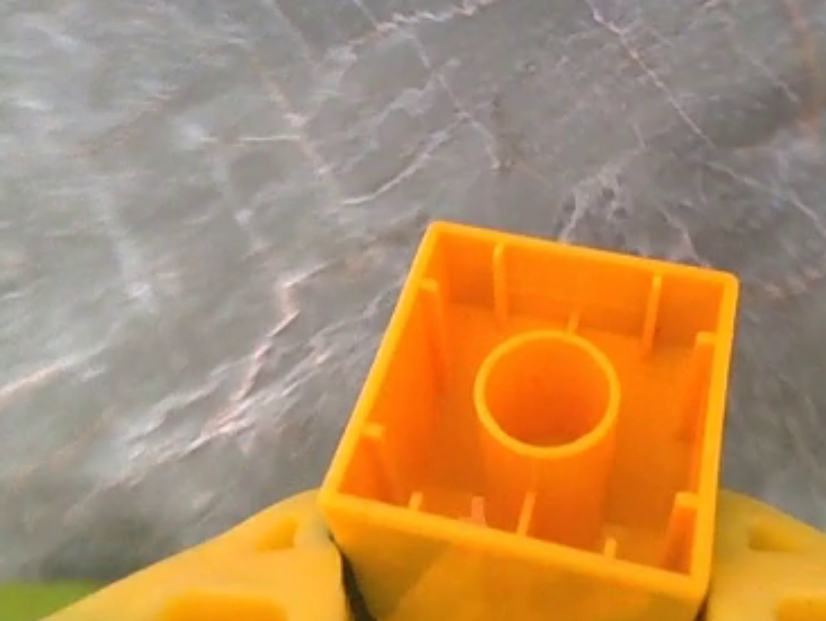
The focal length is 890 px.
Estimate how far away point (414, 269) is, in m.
0.087
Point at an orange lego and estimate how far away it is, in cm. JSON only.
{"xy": [517, 495], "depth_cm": 8.0}
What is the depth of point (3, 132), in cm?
14.1
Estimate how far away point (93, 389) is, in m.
0.139
